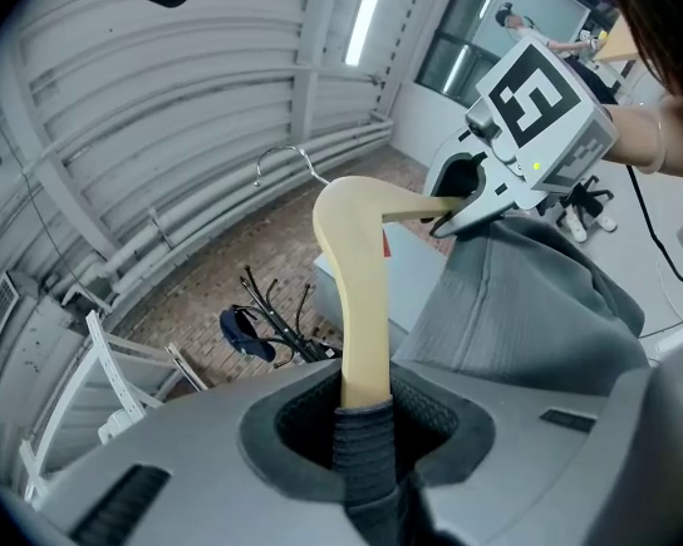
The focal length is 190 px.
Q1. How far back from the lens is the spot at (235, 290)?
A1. Its depth is about 1.26 m.

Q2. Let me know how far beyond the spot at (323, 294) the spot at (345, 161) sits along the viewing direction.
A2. The spot at (345, 161) is farther by 1.41 m.

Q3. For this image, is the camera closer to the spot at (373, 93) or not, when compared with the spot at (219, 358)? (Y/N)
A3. N.

